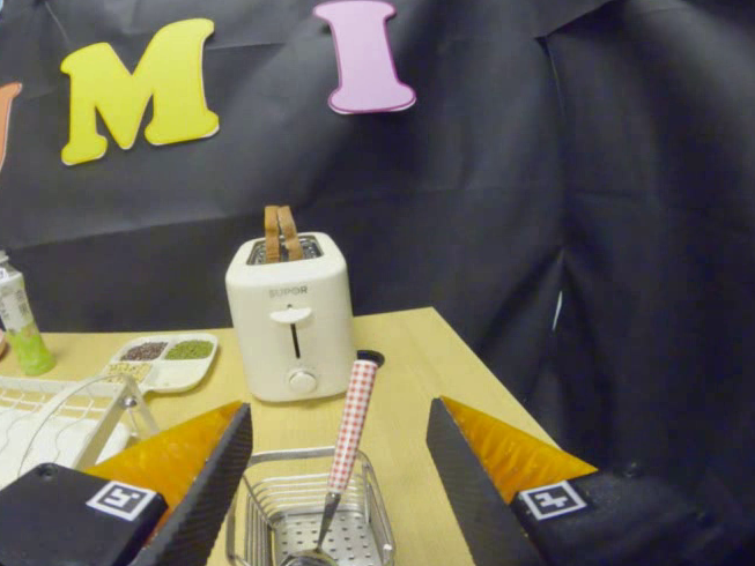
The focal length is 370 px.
how far is the small green bottle at column 44, row 362 from the cream toaster at column 291, row 292 in real life
[m]
Answer: Straight line: 0.453 m.
I'm about to grab the cream toaster. How wide is it, in m?
Answer: I'd say 0.117 m.
Camera-to-small green bottle range, in m?
Answer: Approximately 0.415 m.
